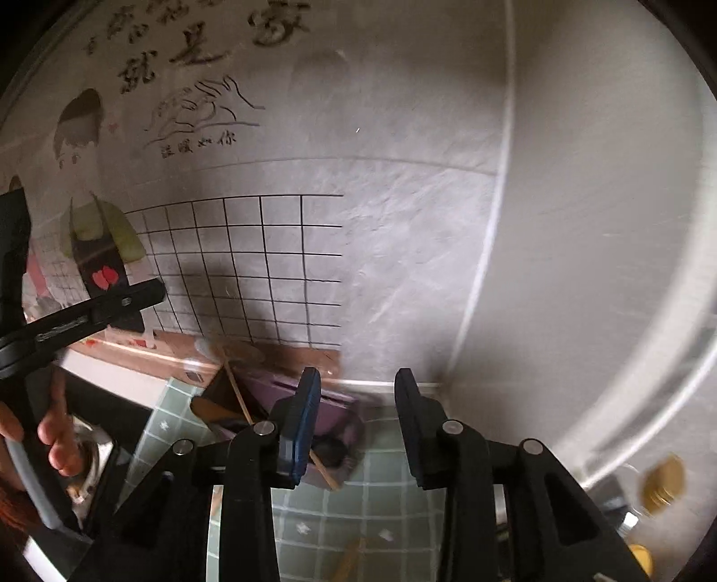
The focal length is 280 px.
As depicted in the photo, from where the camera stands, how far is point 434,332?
32.3cm

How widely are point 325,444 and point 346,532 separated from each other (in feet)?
0.42

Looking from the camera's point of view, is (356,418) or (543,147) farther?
(356,418)

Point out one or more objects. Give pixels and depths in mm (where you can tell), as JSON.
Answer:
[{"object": "metal sink fitting", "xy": [90, 452]}, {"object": "gold lid", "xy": [663, 488]}, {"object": "purple utensil holder", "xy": [331, 413], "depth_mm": 294}]

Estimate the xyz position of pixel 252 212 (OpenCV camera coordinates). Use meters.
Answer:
(-0.102, -0.089, 0.247)

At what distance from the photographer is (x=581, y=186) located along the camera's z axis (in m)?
0.11

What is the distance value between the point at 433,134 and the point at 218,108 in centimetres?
19.7

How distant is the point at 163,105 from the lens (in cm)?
17.2

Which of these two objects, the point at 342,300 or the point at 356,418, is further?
the point at 342,300

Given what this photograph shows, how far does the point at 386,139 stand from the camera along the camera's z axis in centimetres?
20.3

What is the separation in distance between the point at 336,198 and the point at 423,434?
214 mm

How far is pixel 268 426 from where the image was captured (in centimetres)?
7.7

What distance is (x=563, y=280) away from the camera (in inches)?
5.33

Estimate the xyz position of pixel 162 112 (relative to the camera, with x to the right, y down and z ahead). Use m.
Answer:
(-0.199, -0.196, 0.176)

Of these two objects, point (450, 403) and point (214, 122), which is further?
point (450, 403)

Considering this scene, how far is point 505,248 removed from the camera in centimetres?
21.9

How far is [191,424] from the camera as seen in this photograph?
0.35 m

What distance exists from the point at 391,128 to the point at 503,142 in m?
0.10
